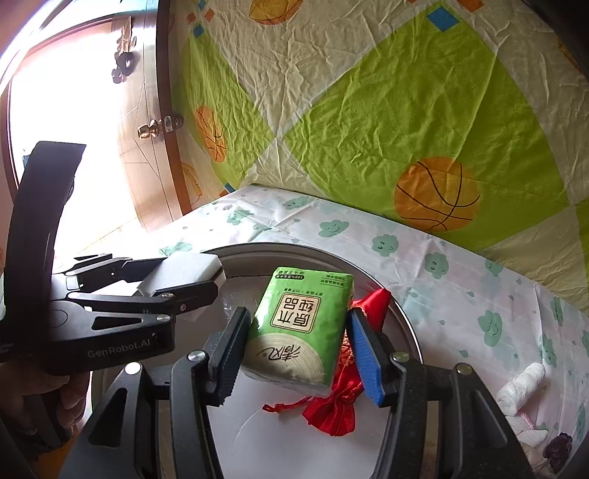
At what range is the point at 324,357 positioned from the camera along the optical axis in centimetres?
9.3

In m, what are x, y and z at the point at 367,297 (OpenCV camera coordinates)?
(0.058, 0.036, 0.176)

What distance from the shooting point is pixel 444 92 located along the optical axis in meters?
0.197

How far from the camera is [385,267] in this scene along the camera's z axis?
0.988ft

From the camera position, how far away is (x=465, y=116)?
199mm

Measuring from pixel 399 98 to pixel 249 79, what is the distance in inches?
12.07

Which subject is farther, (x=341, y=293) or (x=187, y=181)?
(x=187, y=181)

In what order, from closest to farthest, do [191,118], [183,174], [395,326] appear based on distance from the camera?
[395,326], [191,118], [183,174]

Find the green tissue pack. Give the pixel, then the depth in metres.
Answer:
(302, 328), 0.103 metres

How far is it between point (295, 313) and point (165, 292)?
0.082 metres

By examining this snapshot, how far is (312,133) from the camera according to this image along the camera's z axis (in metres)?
0.366

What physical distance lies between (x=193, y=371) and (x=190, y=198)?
0.796m

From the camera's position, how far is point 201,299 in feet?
0.473

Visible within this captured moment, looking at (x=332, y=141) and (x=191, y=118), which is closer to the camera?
(x=332, y=141)

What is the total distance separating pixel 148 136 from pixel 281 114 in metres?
0.502

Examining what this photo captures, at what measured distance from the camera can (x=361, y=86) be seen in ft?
0.865

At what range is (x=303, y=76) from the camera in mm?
303

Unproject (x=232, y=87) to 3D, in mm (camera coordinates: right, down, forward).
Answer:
(-144, -370, 391)
